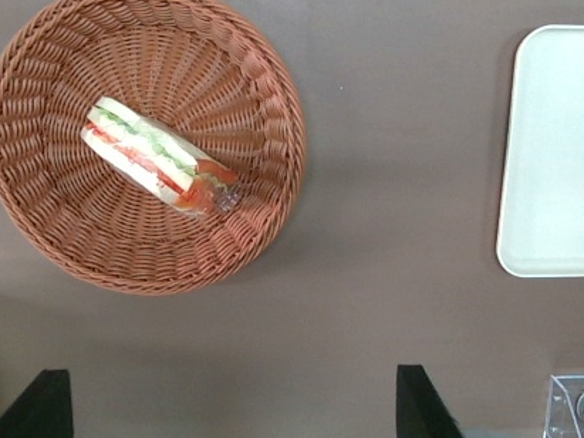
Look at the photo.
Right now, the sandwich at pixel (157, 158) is 0.315 m from the gripper tips.
